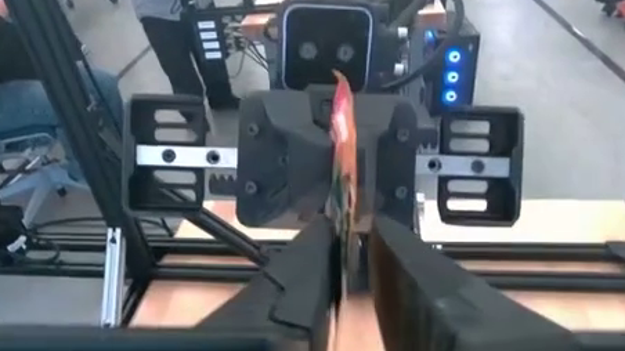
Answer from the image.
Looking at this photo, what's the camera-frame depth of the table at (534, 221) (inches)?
about 27.3 in

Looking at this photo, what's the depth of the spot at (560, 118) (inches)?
about 87.9 in

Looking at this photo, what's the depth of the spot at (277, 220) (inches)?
about 7.3 in

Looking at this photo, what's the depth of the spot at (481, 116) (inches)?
about 8.3 in

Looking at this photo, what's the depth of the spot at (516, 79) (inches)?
about 103.0 in

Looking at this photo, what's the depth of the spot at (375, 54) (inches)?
about 8.9 in

